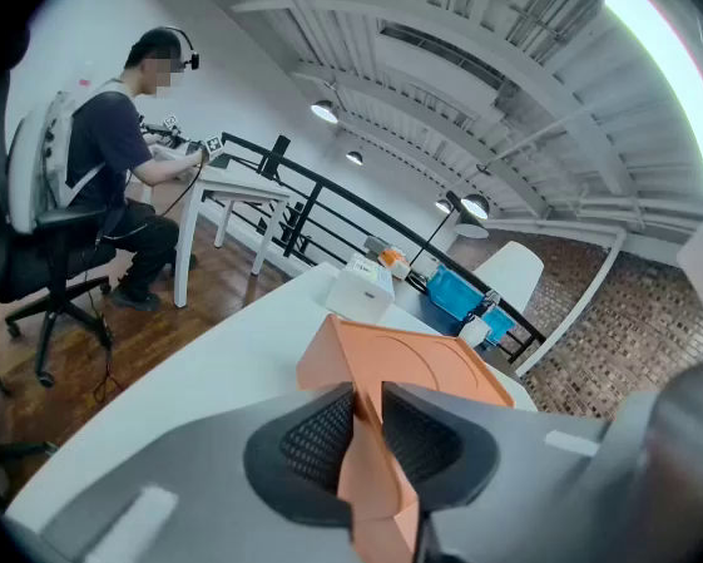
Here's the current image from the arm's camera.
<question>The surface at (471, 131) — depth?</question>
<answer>It's roughly 210.2 cm from the lens.</answer>
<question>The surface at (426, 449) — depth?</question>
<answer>It's roughly 6.3 cm from the lens.</answer>
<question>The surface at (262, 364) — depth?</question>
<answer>It's roughly 16.9 cm from the lens.</answer>
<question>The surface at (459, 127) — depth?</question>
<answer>It's roughly 216.8 cm from the lens.</answer>
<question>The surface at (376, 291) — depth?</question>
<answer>It's roughly 28.8 cm from the lens.</answer>
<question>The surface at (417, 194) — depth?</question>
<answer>It's roughly 426.7 cm from the lens.</answer>
